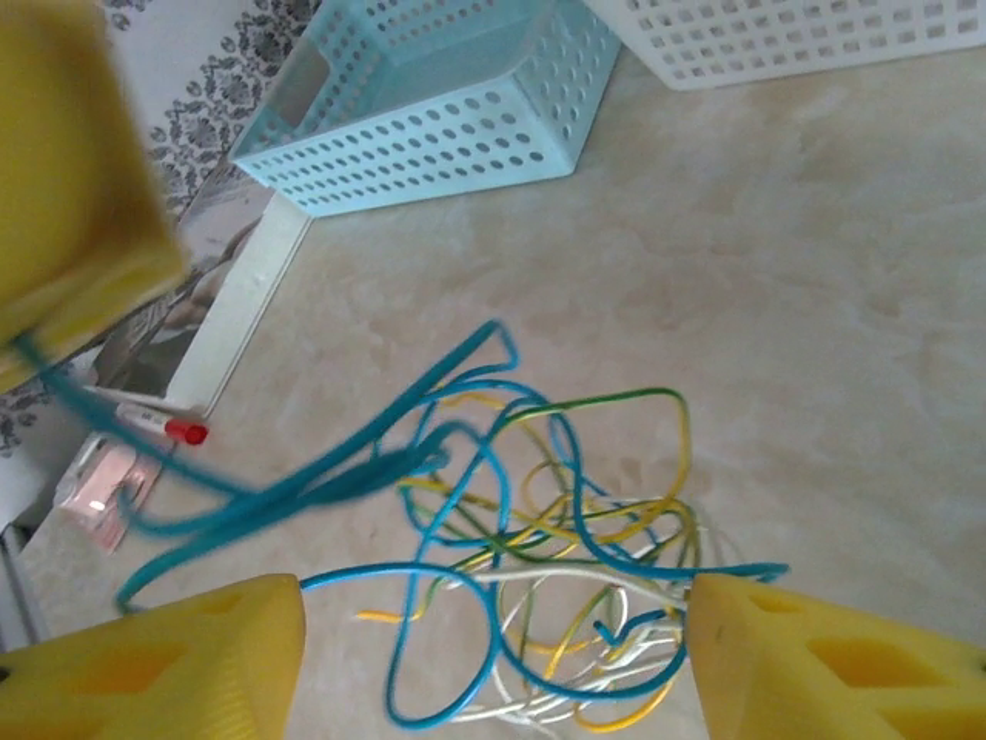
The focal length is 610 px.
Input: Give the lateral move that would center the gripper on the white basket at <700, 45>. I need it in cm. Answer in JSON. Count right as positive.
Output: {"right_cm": 10.4}
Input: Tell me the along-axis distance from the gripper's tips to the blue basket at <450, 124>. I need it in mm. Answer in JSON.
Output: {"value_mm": 313}
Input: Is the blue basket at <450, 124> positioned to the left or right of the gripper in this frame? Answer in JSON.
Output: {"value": "left"}
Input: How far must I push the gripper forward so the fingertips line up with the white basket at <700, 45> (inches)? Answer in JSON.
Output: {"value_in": 10.7}
